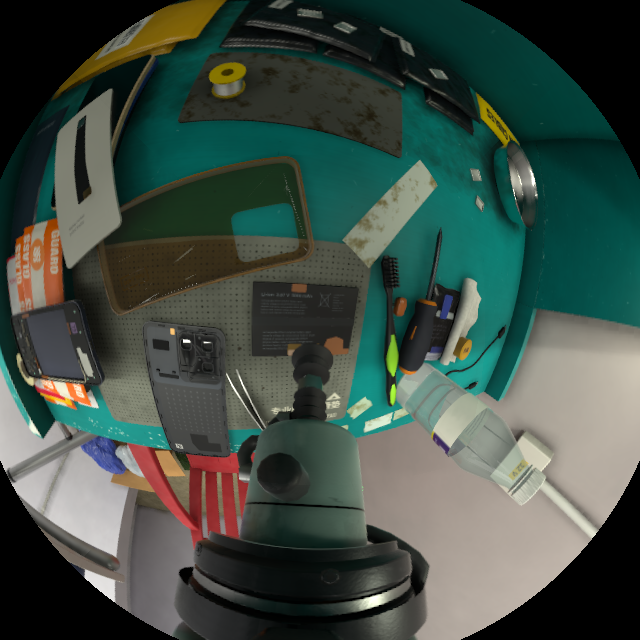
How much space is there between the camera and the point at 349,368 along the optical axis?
0.661 feet

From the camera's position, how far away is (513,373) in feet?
0.99

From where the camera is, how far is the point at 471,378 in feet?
1.01

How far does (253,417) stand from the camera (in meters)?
0.18

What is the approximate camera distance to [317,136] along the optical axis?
0.12m

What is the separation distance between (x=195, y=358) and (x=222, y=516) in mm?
2685

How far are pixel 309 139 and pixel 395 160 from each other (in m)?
0.08

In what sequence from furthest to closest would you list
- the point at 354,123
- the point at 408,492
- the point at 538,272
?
the point at 408,492 > the point at 538,272 > the point at 354,123

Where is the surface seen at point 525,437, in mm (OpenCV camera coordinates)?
(426, 244, 235)

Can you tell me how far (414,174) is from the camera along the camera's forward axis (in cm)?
15.7

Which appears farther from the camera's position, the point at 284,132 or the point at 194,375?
the point at 194,375

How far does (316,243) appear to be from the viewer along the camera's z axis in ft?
0.51

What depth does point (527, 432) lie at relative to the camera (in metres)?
0.25

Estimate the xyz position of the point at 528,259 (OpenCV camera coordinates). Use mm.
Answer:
(412, -120, 257)

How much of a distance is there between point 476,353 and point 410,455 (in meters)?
0.55

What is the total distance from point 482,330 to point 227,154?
393mm

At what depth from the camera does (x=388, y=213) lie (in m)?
0.16

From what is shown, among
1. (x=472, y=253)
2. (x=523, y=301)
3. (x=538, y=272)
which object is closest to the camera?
(x=472, y=253)

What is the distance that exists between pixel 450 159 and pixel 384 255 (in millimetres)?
163

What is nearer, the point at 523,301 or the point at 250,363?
the point at 250,363

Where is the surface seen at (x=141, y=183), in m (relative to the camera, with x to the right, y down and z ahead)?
(-0.137, -0.105, 0.095)

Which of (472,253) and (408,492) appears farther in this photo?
(408,492)

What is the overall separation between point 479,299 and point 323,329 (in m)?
0.24
